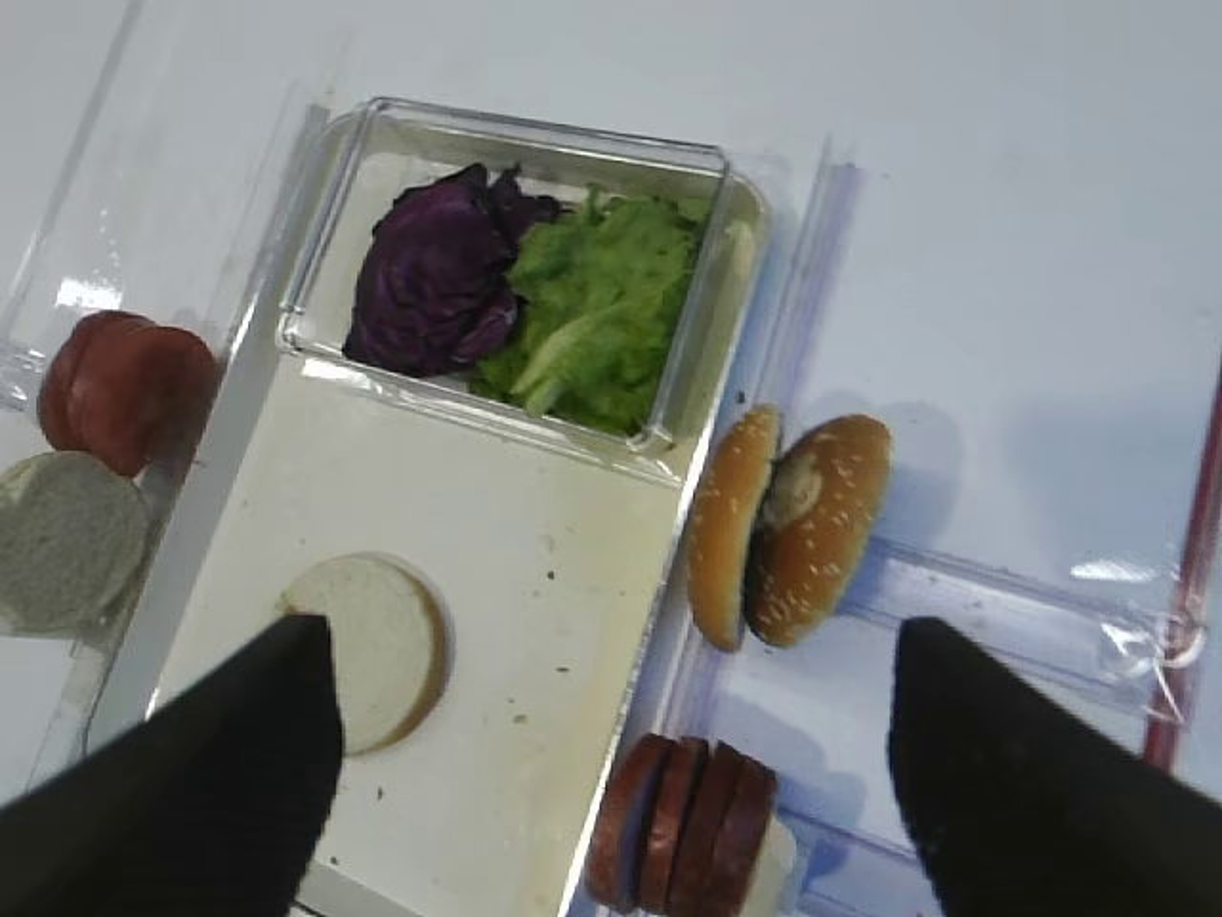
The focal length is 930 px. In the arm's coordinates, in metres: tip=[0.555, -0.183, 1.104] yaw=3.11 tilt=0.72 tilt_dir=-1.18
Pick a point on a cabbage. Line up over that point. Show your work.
Cabbage: at (434, 306)
Where the gripper would land: (845, 685)
Offset right in the picture ≈ -0.171 m
Offset up in the picture ≈ 0.169 m
Picture right, in the arm's axes = (cos(yaw), sin(yaw)) = (cos(3.11), sin(3.11)) = (-1.000, 0.032)
Picture up, in the arm's axes = (-sin(yaw), cos(yaw)) = (-0.032, -1.000)
Move = offset right × picture right + offset up × picture up = -0.171 × (-1.000, 0.032) + 0.169 × (-0.032, -1.000) = (0.166, -0.174) m
Target = tip + move = (0.555, -0.183) + (0.166, -0.174) = (0.721, -0.357) m
Length of the move = √(0.166² + (-0.174)²) = 0.240 m
Lined up to begin with (within 0.02 m)? 0.240 ≥ 0.02, so no
